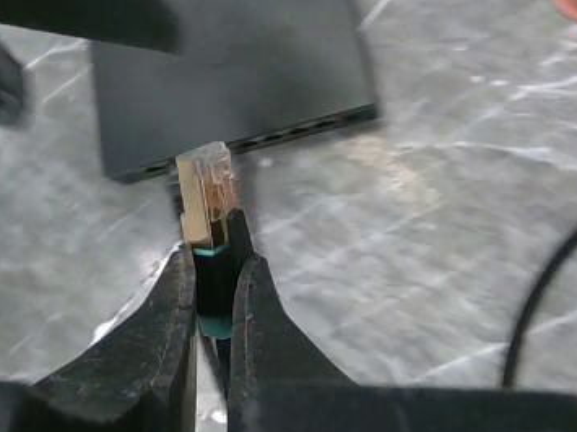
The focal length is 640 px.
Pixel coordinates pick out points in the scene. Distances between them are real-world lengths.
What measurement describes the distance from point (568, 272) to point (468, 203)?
0.183ft

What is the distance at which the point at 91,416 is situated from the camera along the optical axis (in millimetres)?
41

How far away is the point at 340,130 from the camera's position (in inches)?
13.94

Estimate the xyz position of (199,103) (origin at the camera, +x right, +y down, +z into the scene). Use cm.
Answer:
(-5.0, -6.3, 35.2)

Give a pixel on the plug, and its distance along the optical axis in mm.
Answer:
(207, 194), 142 mm

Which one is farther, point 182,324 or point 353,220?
point 353,220

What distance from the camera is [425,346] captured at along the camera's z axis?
32.7 centimetres

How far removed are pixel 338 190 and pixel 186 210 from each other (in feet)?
0.706

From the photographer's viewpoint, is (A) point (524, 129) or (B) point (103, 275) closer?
(A) point (524, 129)

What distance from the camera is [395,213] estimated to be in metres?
0.340

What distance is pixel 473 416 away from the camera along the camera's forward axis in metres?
0.034

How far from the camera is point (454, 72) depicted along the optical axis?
1.125 ft

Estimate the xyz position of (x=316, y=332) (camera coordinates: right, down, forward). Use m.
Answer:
(0.014, 0.061, 0.342)

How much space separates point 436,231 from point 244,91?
0.125 m

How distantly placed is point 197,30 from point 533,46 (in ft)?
0.594

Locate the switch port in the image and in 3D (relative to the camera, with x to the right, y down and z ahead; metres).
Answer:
(262, 142), at (-0.015, -0.041, 0.353)

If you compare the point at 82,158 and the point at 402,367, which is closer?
the point at 402,367

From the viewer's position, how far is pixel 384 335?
0.333 metres

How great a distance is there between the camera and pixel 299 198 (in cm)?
35.5
